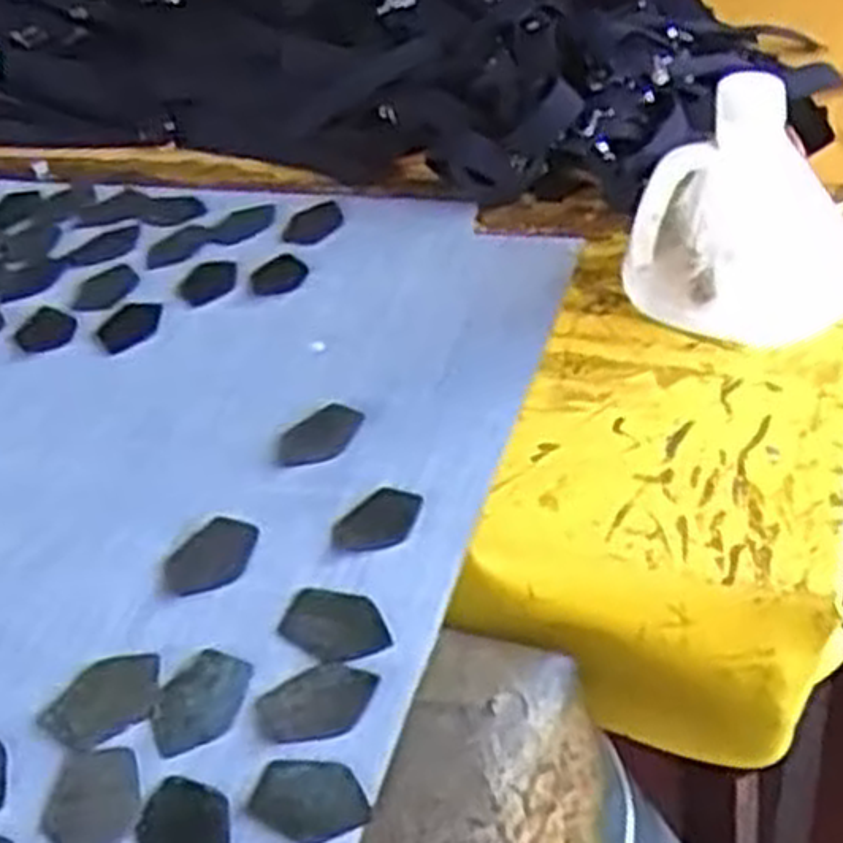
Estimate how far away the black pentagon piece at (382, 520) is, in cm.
66.9
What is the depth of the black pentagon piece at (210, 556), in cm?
64.1
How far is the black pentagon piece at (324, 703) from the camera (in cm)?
58.3
